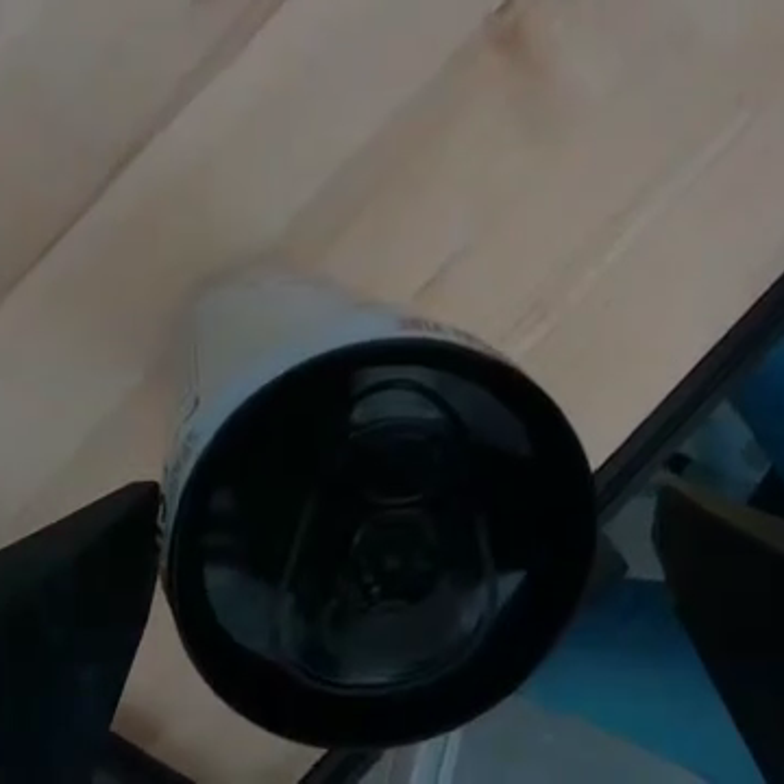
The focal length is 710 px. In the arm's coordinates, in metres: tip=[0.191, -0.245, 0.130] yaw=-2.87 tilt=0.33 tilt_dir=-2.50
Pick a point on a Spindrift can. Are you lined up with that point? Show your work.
Spindrift can: at (380, 491)
Where the gripper would land: (422, 521)
Offset right in the picture: about -0.011 m
Offset up in the picture: about 0.010 m
Picture right, in the arm's axes = (cos(yaw), sin(yaw)) = (cos(-2.87), sin(-2.87)) = (-0.963, -0.268)
Picture up, in the arm's axes = (-sin(yaw), cos(yaw)) = (0.268, -0.963)
Move = offset right * picture right + offset up * picture up = -0.011 * (-0.963, -0.268) + 0.010 * (0.268, -0.963) = (0.013, -0.007) m
Goal = tip + move = (0.191, -0.245) + (0.013, -0.007) = (0.204, -0.252) m
Length of the move = sqrt(0.013^2 + (-0.007)^2) = 0.015 m
Lined up (within 0.02 m)? 0.015 < 0.02, so yes
